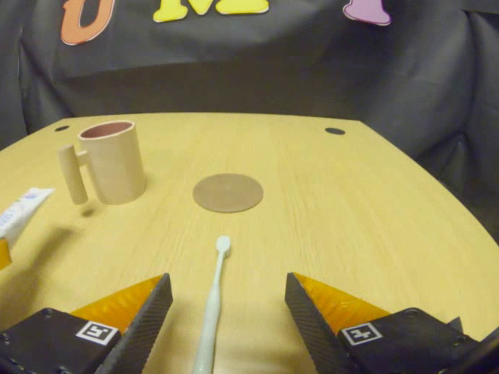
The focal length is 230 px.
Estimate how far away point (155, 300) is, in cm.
10.6
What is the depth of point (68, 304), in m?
0.13
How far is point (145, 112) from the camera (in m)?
0.73
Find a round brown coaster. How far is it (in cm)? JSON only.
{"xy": [227, 192], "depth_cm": 29.4}
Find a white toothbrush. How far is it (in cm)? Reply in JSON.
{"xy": [211, 313], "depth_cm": 13.7}
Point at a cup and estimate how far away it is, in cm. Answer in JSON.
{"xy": [112, 161], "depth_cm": 24.6}
